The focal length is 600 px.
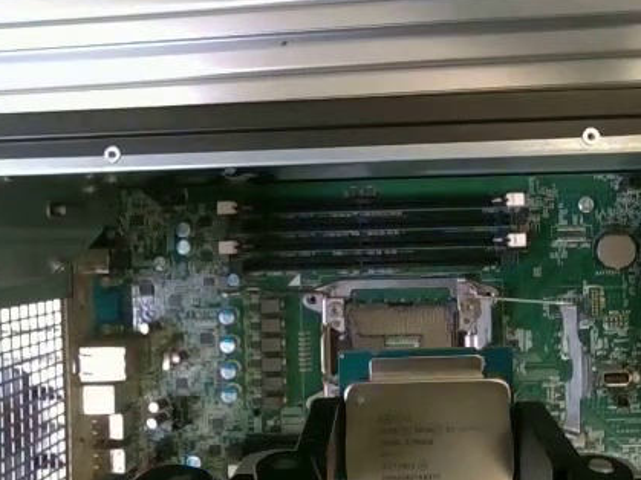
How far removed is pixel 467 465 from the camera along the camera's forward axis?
0.138 metres

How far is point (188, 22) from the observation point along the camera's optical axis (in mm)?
365

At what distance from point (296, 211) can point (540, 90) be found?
18.2cm

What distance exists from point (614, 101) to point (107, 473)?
302 millimetres

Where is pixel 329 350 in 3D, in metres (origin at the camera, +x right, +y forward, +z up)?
(0.005, 0.322, -0.059)

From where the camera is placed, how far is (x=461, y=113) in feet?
0.547

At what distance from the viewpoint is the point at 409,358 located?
0.502 feet

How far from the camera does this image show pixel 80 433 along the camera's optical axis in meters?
0.316

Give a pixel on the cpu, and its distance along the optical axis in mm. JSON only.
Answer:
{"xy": [429, 454], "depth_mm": 139}

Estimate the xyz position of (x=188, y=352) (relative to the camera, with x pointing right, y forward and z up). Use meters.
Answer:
(-0.071, 0.338, -0.061)

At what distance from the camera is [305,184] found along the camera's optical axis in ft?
1.079

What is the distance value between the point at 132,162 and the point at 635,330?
0.262 m

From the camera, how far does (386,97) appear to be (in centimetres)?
17.0

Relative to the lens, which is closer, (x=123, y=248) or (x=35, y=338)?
(x=35, y=338)

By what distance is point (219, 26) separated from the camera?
1.189 feet

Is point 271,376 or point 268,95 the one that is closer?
point 271,376

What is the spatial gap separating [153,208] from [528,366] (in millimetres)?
220

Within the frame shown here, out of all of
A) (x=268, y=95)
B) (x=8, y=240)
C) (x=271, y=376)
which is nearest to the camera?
(x=8, y=240)

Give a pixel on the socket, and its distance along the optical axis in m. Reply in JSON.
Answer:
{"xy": [401, 320], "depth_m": 0.316}
